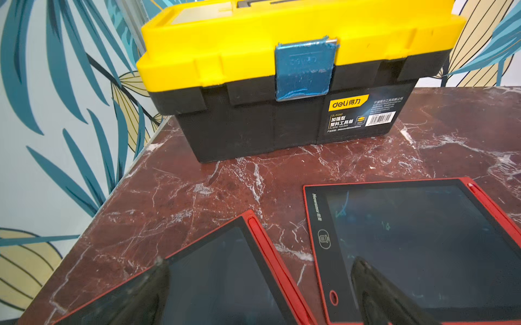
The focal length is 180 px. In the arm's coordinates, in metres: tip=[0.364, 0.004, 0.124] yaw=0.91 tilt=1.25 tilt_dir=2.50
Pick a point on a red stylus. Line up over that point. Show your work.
Red stylus: pixel (277, 266)
Where the gripper would land: (265, 304)
Error right in the image ≈ 0.013 m
Error up in the image ≈ 0.030 m
Image right, in the arm's axes = (cos(yaw), sin(yaw)) = (cos(0.91), sin(0.91)) = (0.614, 0.790)
Image up, in the arm's axes = (-sin(yaw), cos(yaw)) = (-0.790, 0.614)
Move = error right · image right + error up · image up = 0.013 · (0.614, 0.790) + 0.030 · (-0.790, 0.614) = (-0.016, 0.029) m
Target = tip + move = (0.364, 0.004) + (-0.016, 0.029) = (0.348, 0.033) m
Length of the move = √((-0.016)² + 0.029²) = 0.033 m
Lined up to begin with (within 0.02 m)? 0.033 ≥ 0.02, so no
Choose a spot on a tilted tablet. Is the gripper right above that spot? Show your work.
Tilted tablet: pixel (214, 281)
Where the gripper would land: (265, 304)
Error right in the image ≈ -0.053 m
Error up in the image ≈ 0.019 m
Image right, in the arm's axes = (cos(yaw), sin(yaw)) = (cos(0.91), sin(0.91)) = (0.614, 0.790)
Image up, in the arm's axes = (-sin(yaw), cos(yaw)) = (-0.790, 0.614)
Move = error right · image right + error up · image up = -0.053 · (0.614, 0.790) + 0.019 · (-0.790, 0.614) = (-0.048, -0.030) m
Target = tip + move = (0.364, 0.004) + (-0.048, -0.030) = (0.316, -0.026) m
Length of the move = √((-0.048)² + (-0.030)²) = 0.057 m
Lined up (within 0.02 m)? 0.057 ≥ 0.02, so no
